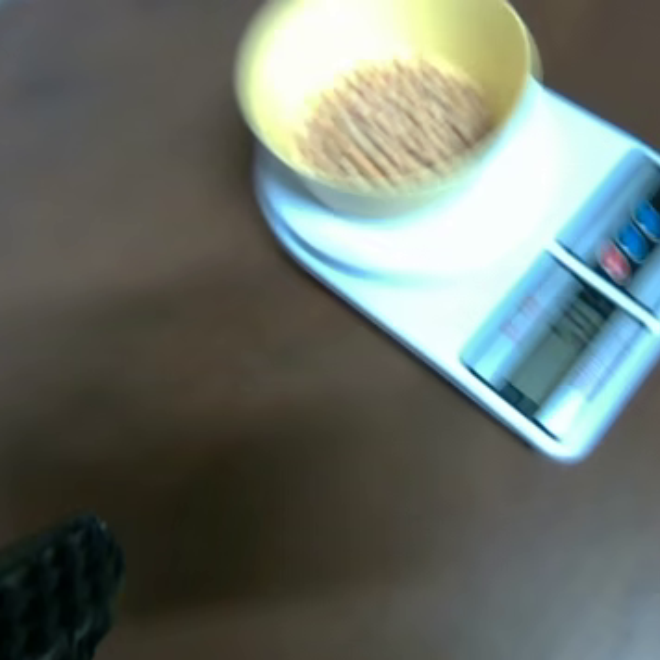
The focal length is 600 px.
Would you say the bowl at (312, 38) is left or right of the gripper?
left

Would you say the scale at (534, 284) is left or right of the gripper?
right

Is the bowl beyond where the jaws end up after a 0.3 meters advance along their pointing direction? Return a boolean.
false

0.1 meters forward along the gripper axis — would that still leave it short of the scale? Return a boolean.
true

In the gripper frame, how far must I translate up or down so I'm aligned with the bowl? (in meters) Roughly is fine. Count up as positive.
+0.07

